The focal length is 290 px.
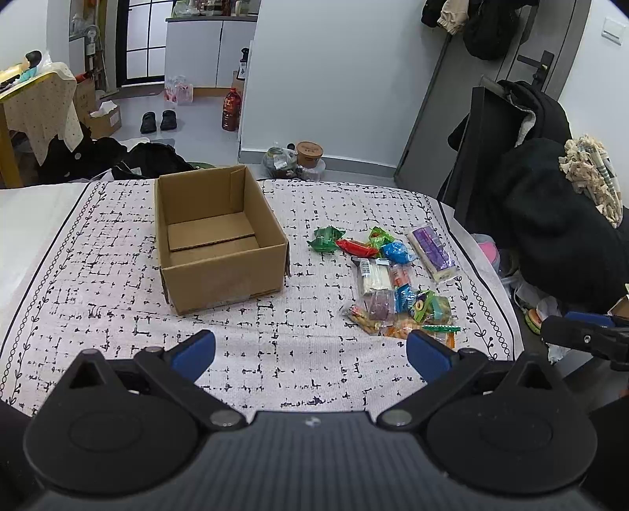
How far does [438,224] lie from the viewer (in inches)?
22.60

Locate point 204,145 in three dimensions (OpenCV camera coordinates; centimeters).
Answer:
(-63.7, -69.2, 155.0)

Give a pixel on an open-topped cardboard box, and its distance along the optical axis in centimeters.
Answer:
(220, 240), 45.3 centimeters

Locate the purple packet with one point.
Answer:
(433,252)

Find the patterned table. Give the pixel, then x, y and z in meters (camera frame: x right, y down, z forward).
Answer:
(98, 299), at (-0.300, 0.051, 0.331)

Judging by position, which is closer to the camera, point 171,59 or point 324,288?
point 324,288

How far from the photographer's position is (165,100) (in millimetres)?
2013

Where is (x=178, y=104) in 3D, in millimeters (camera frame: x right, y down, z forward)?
(-1085, -1285, 1944)

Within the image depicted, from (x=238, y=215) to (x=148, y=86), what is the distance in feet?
9.477

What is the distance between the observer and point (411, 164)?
1.513 metres

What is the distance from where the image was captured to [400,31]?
103.5cm

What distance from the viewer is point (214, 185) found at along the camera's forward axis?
0.452 meters

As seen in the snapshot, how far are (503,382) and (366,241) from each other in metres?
0.461

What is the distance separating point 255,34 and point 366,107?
2.248 feet

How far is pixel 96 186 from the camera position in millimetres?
489

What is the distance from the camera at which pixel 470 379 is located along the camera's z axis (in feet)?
0.240

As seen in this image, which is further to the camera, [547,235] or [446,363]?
[547,235]

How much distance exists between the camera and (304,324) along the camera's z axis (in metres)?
0.390

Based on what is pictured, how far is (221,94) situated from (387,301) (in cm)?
246.7

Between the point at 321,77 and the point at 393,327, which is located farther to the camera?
the point at 321,77
